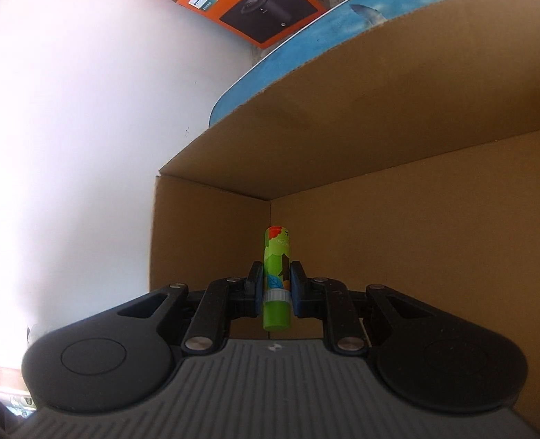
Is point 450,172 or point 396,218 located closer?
point 450,172

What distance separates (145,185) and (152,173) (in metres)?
0.049

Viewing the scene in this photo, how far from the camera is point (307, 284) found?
0.107m

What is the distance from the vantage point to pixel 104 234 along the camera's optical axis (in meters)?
0.663

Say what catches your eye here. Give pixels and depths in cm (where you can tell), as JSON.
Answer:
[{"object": "green glue stick", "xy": [276, 272], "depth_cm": 13.6}, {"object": "open cardboard box", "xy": [374, 134]}]

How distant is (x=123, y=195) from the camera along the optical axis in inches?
28.20

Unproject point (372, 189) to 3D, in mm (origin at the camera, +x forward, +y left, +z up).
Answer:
(181, -76, 22)

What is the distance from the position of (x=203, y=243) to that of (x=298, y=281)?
10.4cm

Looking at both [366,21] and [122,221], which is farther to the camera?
[122,221]

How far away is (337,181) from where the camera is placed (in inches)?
7.92

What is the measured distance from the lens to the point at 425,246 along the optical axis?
149 mm

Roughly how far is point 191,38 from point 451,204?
119.7cm

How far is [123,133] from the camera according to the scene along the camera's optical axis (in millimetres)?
719

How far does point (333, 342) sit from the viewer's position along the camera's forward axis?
2.27 inches

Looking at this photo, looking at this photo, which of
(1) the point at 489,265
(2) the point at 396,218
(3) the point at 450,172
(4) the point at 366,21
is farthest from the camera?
(4) the point at 366,21

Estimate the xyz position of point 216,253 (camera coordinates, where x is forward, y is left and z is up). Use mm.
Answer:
(200, 42, -27)

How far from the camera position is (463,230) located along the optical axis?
131 millimetres

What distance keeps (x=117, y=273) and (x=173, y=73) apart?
2.496 ft
